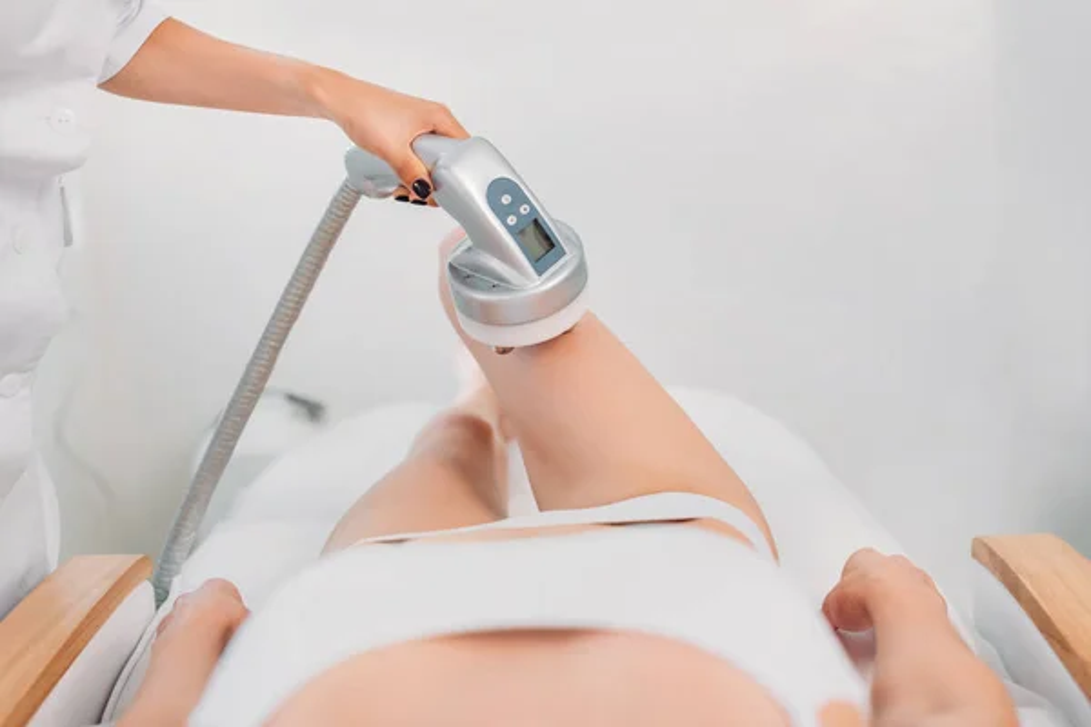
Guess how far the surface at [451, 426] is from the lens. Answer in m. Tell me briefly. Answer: Estimated at 1.78 meters.
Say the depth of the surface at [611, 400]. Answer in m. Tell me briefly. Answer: The depth is 1.54 meters.
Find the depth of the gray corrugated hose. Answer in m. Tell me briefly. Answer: 1.75 meters.
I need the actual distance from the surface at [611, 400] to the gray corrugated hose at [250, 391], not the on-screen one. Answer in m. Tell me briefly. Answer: approx 0.41 meters
